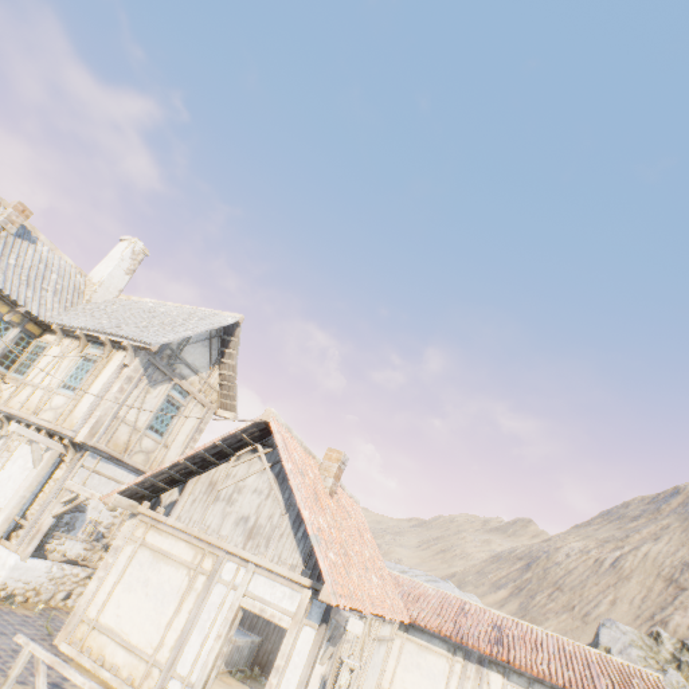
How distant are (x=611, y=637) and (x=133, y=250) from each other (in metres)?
31.4

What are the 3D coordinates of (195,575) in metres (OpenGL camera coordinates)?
(-3.19, -5.01, -9.04)

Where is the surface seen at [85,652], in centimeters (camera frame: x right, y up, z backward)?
(-540, -646, -875)

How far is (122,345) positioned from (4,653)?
25.9 ft

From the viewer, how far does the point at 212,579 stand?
888 centimetres

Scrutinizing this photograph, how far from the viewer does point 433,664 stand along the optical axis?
46.3ft

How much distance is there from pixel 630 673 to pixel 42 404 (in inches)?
842

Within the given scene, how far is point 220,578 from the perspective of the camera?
8850 mm

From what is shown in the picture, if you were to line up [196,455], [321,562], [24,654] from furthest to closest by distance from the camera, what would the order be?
[196,455] → [321,562] → [24,654]

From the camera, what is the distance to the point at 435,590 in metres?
17.8

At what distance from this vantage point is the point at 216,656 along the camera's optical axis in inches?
316

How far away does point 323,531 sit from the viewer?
28.2ft

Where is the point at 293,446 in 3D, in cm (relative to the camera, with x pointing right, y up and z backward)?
(-119, -246, -1006)

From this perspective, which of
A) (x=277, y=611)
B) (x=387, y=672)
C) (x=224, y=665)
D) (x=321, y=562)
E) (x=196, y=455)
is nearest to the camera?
(x=321, y=562)

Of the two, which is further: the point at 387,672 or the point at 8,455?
the point at 387,672

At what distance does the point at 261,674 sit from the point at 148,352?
10.4 m

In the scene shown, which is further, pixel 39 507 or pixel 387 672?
pixel 387 672

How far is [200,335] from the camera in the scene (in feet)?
50.1

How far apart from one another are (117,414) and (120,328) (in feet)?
9.38

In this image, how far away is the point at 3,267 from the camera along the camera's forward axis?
45.6 ft

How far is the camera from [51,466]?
12.2 m

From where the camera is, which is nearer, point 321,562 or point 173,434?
point 321,562

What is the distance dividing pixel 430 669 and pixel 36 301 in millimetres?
18194
